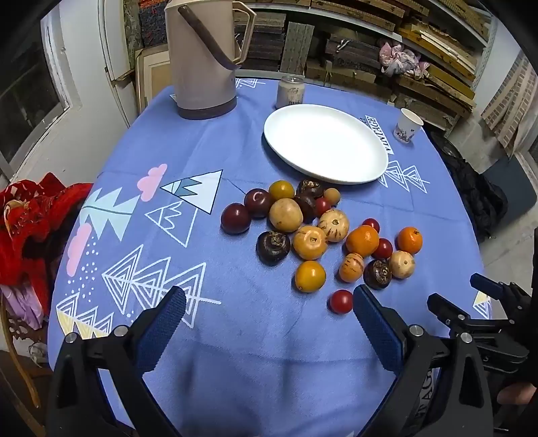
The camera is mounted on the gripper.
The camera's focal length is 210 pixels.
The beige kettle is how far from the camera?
285 millimetres.
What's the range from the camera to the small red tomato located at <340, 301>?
227 millimetres.
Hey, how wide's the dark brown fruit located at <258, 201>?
38 millimetres.
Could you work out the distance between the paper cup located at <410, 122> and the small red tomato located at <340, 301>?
482 millimetres.
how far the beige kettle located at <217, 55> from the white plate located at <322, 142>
283 millimetres.
